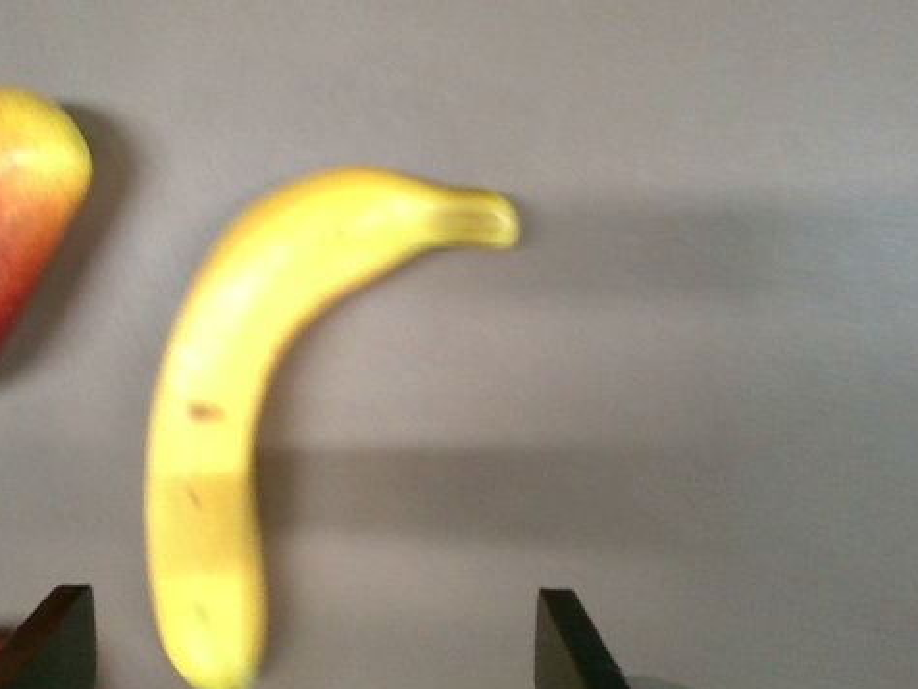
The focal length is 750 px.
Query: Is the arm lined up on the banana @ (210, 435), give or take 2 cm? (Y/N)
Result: N
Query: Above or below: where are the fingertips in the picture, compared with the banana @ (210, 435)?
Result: below
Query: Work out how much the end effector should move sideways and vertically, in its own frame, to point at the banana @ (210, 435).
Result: left 3.6 cm, up 3.0 cm
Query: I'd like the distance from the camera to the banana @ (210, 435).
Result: 22.6 cm
